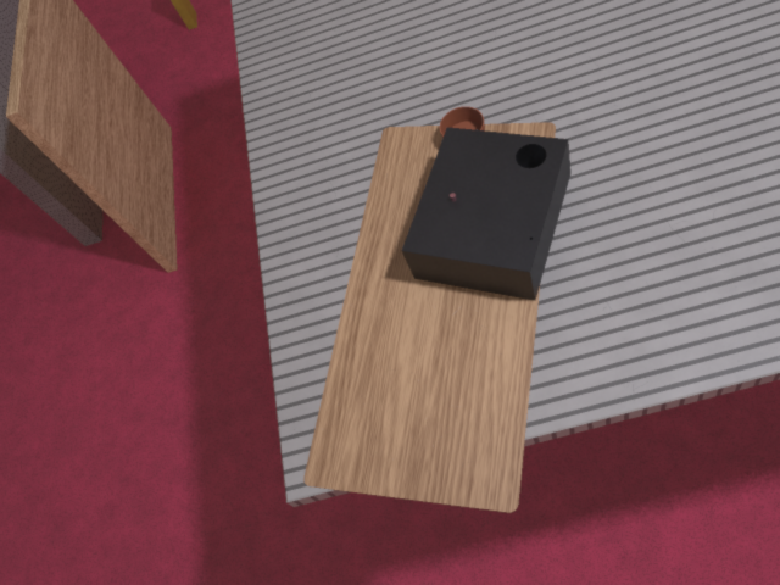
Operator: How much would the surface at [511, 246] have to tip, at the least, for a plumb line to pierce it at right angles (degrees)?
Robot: 0
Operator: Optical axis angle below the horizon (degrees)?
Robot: 58
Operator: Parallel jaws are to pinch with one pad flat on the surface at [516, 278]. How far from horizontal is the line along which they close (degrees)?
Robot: 0
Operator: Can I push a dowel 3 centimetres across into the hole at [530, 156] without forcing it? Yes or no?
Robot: yes
